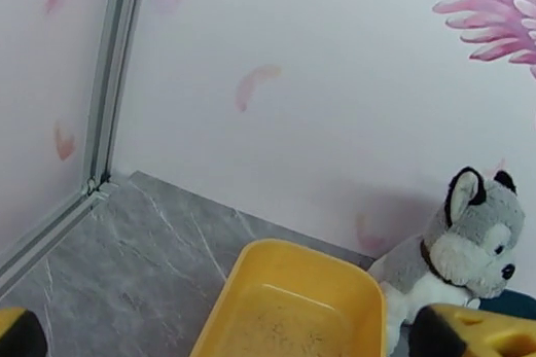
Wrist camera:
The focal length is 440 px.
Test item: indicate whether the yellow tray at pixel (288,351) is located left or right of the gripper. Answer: Right
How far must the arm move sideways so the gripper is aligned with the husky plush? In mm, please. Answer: 215mm to the right
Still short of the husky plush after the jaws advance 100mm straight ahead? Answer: Yes
